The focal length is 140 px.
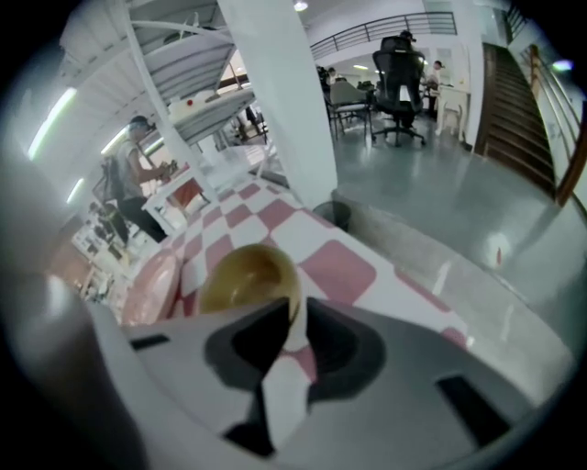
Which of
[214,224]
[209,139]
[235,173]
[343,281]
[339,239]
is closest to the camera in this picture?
[343,281]

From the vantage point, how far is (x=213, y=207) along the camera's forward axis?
1.357 ft

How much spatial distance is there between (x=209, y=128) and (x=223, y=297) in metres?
1.74

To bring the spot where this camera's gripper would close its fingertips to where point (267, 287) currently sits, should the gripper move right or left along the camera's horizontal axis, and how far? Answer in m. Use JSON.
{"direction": "left", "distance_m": 0.028}

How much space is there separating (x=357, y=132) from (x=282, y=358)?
8.728 ft

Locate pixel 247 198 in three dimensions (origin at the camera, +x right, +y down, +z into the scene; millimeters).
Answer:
(-139, -91, 369)

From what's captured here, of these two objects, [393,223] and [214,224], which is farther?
[393,223]

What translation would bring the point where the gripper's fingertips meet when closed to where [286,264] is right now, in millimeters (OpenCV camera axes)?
(-3, -19, 30)

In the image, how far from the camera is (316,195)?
83.3 centimetres

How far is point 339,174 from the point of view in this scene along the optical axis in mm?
1040

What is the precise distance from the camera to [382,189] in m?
0.79

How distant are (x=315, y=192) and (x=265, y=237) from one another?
0.64 metres

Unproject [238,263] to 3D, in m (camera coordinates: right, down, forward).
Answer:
(-0.069, 0.039, 0.154)

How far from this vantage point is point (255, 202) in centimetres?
33.9

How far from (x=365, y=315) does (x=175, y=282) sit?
30.1 centimetres

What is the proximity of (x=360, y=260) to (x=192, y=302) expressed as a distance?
276mm

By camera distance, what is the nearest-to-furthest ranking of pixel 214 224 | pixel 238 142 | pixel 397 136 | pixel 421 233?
pixel 214 224 < pixel 421 233 < pixel 397 136 < pixel 238 142

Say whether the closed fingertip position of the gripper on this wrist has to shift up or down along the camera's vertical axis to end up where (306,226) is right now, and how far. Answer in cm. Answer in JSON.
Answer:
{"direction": "up", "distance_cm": 6.1}

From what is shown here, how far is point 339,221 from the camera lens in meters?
0.82

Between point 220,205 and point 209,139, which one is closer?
point 220,205

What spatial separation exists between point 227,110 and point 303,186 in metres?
0.91

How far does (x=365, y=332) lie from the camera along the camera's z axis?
54mm

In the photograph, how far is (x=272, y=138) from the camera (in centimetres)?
67.0

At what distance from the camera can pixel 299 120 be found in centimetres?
54.1

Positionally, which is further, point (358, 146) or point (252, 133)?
point (252, 133)

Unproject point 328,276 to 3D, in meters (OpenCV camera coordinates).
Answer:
(0.039, 0.056, 0.160)

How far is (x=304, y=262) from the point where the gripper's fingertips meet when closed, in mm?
80
